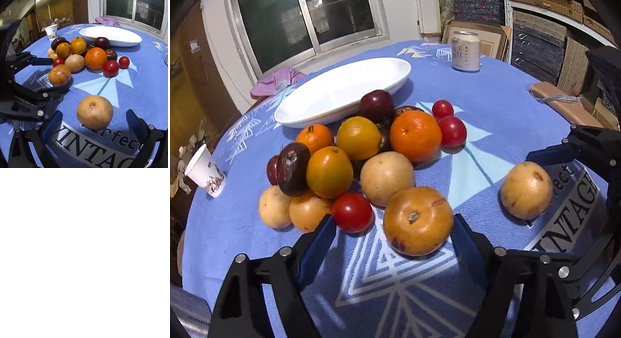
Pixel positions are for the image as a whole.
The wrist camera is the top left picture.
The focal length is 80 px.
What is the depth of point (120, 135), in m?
0.092
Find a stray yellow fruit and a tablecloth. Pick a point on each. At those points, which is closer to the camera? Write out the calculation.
Stray yellow fruit: pixel (94, 112), depth ≈ 8.1 cm
Tablecloth: pixel (152, 84), depth ≈ 14.5 cm
Compare the depths: 8.1 < 14.5
Closer: stray yellow fruit
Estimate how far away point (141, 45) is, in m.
0.269
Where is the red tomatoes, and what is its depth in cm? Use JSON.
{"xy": [111, 68], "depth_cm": 14.1}
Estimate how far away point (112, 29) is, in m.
0.329
